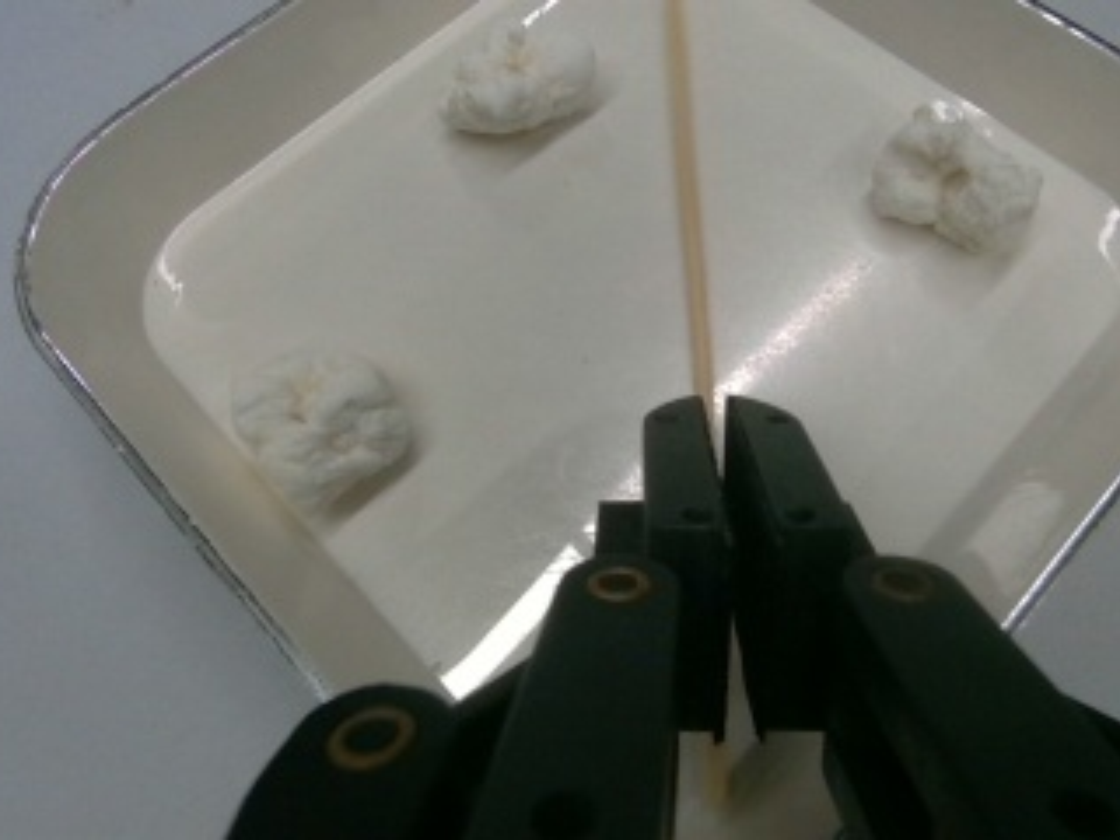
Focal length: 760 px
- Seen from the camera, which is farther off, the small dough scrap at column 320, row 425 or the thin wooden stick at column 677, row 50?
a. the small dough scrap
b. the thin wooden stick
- b
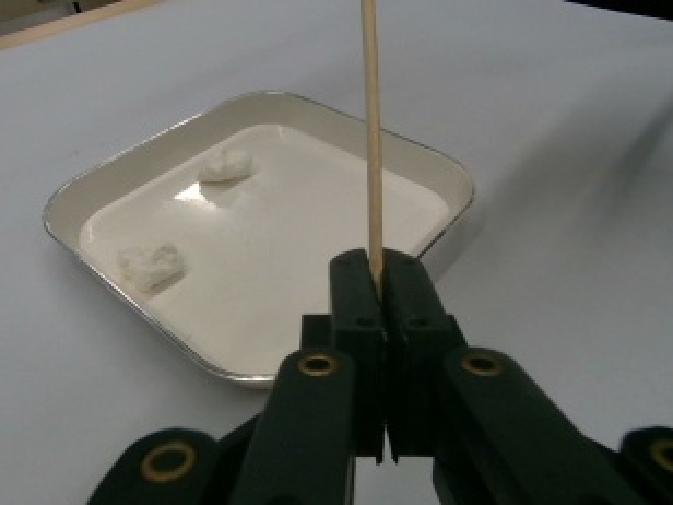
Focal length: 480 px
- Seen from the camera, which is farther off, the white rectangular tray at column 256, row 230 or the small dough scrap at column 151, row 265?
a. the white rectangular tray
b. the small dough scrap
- a
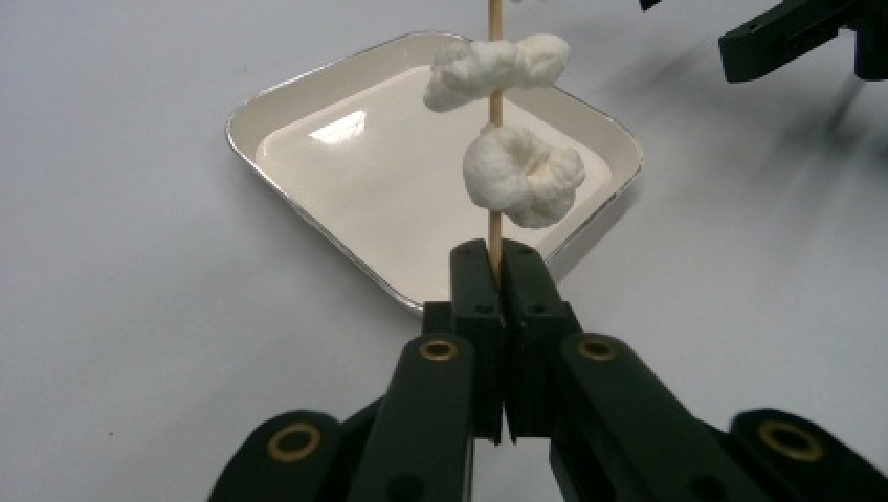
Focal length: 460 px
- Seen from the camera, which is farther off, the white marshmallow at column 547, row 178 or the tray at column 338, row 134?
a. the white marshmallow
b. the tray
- b
